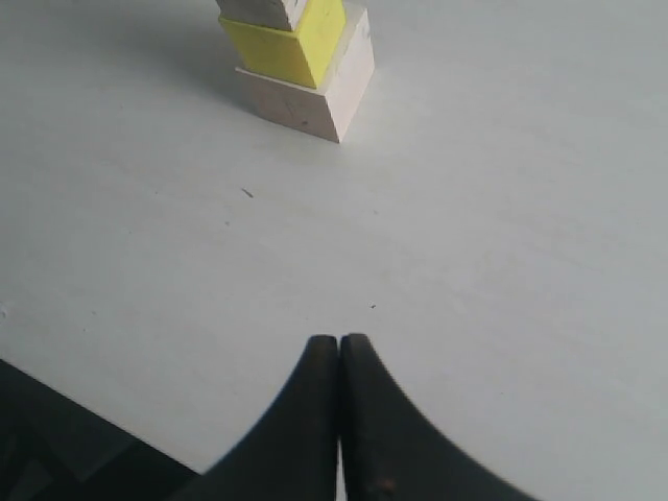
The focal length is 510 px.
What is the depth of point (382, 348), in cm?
39.4
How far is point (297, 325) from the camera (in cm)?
41.2
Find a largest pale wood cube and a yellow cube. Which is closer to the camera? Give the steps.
Largest pale wood cube: pixel (320, 112), depth ≈ 40.7 cm
Yellow cube: pixel (295, 56), depth ≈ 35.0 cm
Compare the depths: 35.0 < 40.7
Closer to the camera: yellow cube
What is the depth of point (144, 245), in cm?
45.8
